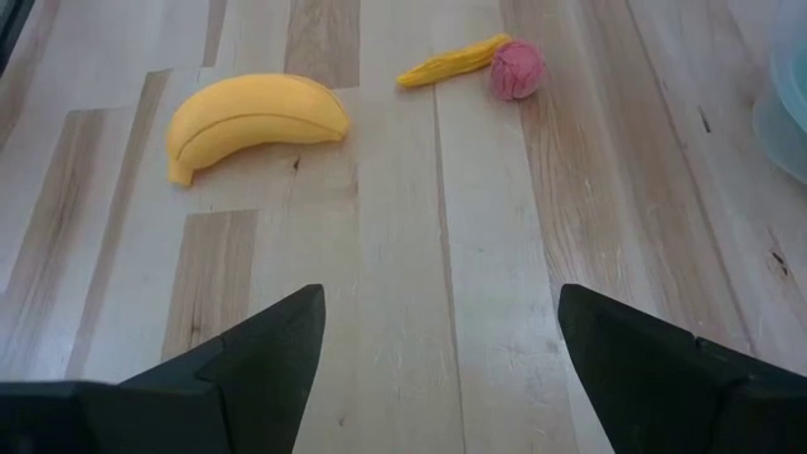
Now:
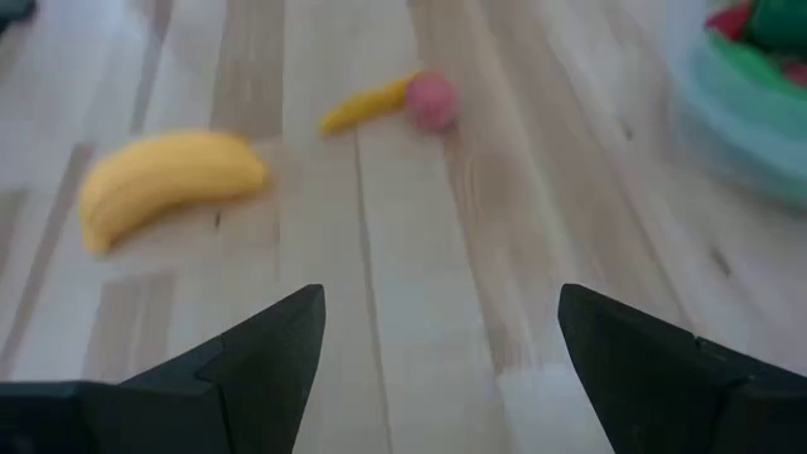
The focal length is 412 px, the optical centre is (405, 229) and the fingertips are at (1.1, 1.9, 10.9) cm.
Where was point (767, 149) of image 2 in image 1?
out of view
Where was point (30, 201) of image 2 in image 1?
[109, 125]
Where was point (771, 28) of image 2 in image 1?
out of view
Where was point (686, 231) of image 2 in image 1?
[752, 228]
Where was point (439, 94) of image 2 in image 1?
[528, 65]
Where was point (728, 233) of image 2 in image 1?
[791, 234]
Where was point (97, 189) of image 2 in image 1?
[182, 123]
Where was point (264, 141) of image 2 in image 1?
[341, 89]
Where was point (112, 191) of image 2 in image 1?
[197, 126]
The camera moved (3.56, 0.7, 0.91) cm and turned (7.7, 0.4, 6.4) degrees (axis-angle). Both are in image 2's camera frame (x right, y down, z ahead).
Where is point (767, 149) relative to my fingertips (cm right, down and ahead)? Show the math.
Match in image 1: out of view, so can't triangulate
Depth by eye ~ 16.5 cm
Right of the camera ~ 14.7 cm
Down from the camera ~ -3.3 cm
Offset = (right, down, depth) - fingertips = (14.7, -3.3, 16.5) - (1.1, 1.9, 10.9) = (13.6, -5.2, 5.6) cm
Between the fingers? no
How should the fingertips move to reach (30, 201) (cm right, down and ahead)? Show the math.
Match in image 1: (109, 125)
Lens distortion: small
With the camera's turn undone = (109, 125) rotated by (-7.7, -0.4, -6.4) degrees = (104, 215)
Disparity in x = 104 - 30 = 74 px
Pixels from centre = 104 - 405 = -301 px
Depth = (focal length * move right - pixels from centre * move ahead) / disparity = (412 * 3.56 - (-301) * 0.91) / 74 = (1466.72 - (-273.91)) / 74 = 1740.63 / 74 = 23.5 cm
Right of the camera ~ -21.7 cm
Down from the camera ~ -1.7 cm
Offset = (right, down, depth) - fingertips = (-21.7, -1.7, 23.5) - (1.1, 1.9, 10.9) = (-22.8, -3.6, 12.6) cm
Between the fingers? no
